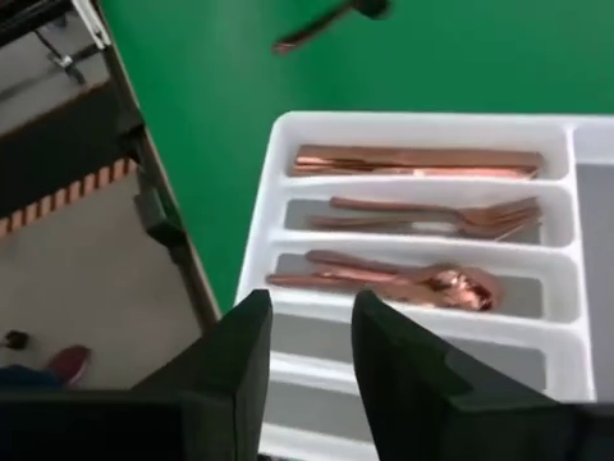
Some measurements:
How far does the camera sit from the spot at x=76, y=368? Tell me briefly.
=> Maybe 1.329 m.
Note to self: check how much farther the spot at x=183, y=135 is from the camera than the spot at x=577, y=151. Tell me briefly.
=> Something like 0.085 m.
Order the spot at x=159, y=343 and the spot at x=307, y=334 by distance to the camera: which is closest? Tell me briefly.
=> Should be the spot at x=307, y=334.
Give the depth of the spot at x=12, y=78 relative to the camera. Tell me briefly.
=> That's 1.932 m.
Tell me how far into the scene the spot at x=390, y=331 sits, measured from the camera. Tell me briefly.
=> It's 0.082 m away.
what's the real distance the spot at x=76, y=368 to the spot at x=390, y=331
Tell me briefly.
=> That's roughly 1.547 m.
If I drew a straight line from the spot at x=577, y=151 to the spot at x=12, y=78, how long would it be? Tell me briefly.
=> Best guess: 2.405 m.
